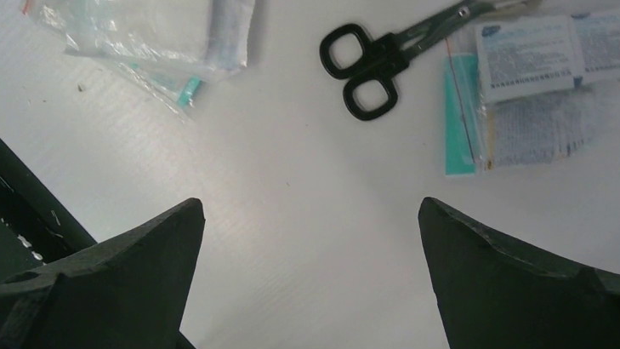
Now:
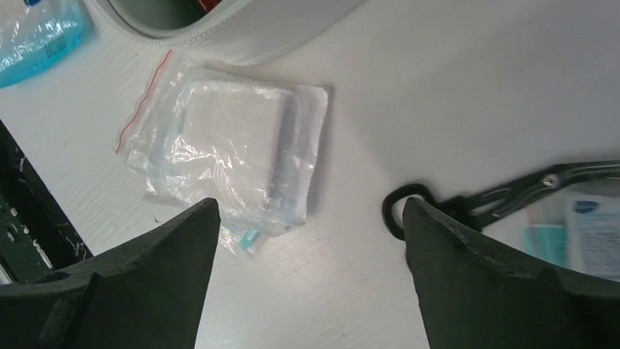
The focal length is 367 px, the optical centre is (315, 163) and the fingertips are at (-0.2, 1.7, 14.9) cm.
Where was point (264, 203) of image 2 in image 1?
[203, 48]
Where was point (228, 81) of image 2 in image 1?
out of view
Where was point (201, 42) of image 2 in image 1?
out of view
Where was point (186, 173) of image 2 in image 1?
[115, 16]
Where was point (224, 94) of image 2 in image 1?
out of view
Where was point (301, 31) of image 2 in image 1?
out of view
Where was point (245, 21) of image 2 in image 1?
out of view
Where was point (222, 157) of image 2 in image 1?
out of view
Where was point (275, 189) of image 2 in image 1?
[215, 35]
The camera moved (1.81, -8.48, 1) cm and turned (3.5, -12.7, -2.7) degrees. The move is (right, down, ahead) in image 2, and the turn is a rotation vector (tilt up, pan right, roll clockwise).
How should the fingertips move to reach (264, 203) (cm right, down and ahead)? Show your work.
Match in image 1: (203, 48)
Lens distortion: small
With the camera's turn undone = (203, 48) rotated by (-3.5, 12.7, 2.7) degrees = (293, 73)
Shift in y = 73 - 203 = -130 px
Pixels from centre = 73 - 163 = -90 px
Depth = (focal length * move down - pixels from centre * move ahead) / shift = (367 * (-8.48) - (-90) * 1) / (-130) = (-3112.16 - (-90)) / (-130) = -3022.16 / (-130) = 23.2 cm
Right of the camera = (x - centre x) * depth / focal length = (264 - 315) * 23.2 / 367 = -3.2 cm
Down from the camera = (y - centre y) * depth / focal length = (203 - 163) * 23.2 / 367 = 2.5 cm
Offset = (right, down, depth) - fingertips = (-3.2, 2.5, 23.2) - (-0.2, 1.7, 14.9) = (-3.0, 0.8, 8.3) cm
Is that point where the fingertips would close? no
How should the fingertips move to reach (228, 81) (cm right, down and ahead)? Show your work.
Match in image 1: out of view, so can't triangulate
Depth ~ 22.6 cm
Right of the camera = (x - centre x) * depth / focal length = (228 - 315) * 22.6 / 367 = -5.4 cm
Down from the camera = (y - centre y) * depth / focal length = (81 - 163) * 22.6 / 367 = -5.0 cm
Offset = (right, down, depth) - fingertips = (-5.4, -5.0, 22.6) - (-0.2, 1.7, 14.9) = (-5.2, -6.7, 7.7) cm
Is that point where the fingertips would close? no
